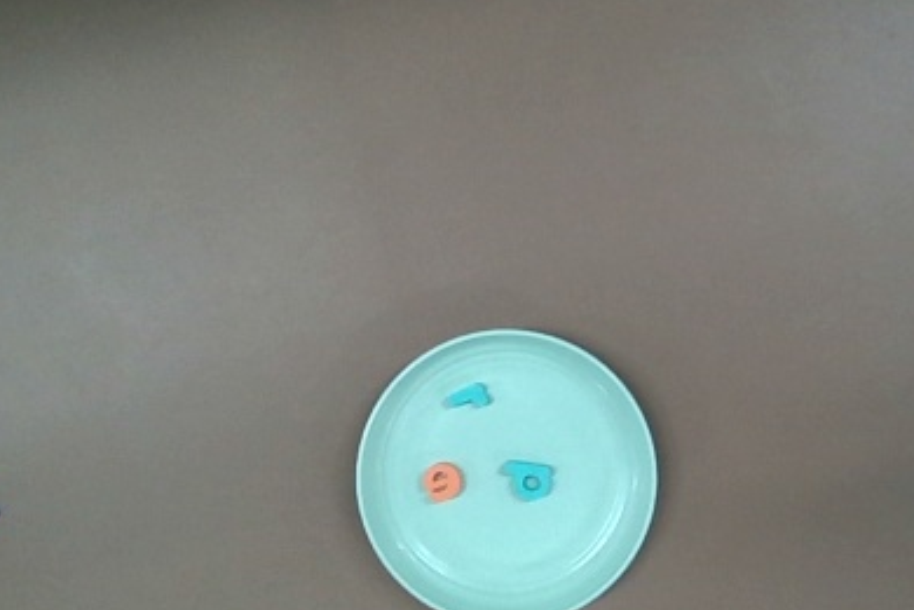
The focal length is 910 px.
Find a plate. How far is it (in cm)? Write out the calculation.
Pixel: (507, 451)
Opposite edges: (357, 478), (655, 478)
Apparent span = 655 - 357 = 298 px
True span ≈ 19.8 cm
Depth = focal length · true span / apparent span = 910 · 19.8 / 298 = 60.5 cm
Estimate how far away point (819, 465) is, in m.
0.630
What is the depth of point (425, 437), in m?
0.619
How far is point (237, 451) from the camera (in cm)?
62.4
